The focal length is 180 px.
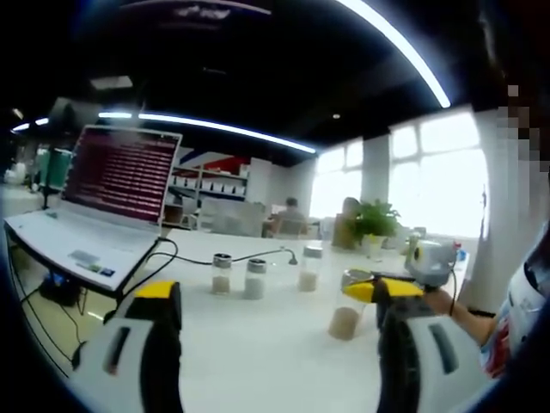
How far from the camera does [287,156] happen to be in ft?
19.336

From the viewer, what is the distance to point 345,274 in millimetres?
274

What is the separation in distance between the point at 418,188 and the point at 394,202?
0.513m

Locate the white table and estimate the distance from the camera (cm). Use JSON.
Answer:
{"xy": [258, 343], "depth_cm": 21.8}

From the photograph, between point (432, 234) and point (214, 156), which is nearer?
point (432, 234)

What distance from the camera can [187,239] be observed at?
0.838 meters

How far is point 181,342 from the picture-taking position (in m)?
0.173

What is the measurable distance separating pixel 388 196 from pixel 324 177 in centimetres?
201.0

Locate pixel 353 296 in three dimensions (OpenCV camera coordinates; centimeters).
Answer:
(10.9, 13.7, 22.6)

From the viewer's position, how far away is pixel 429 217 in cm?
184.3

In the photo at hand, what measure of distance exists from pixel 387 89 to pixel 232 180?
4587 mm

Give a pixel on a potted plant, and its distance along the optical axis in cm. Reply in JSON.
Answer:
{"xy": [374, 219], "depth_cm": 103.7}

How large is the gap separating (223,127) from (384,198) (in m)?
3.425

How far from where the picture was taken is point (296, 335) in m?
0.252

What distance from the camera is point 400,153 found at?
2.430 m

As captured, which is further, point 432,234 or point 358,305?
point 432,234

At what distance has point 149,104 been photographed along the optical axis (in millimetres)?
2634

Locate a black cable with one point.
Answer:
(250,255)

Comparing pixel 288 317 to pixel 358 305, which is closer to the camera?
pixel 358 305

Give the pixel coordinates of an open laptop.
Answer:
[112,190]

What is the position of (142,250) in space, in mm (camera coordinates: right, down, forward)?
(-226, 76, 222)
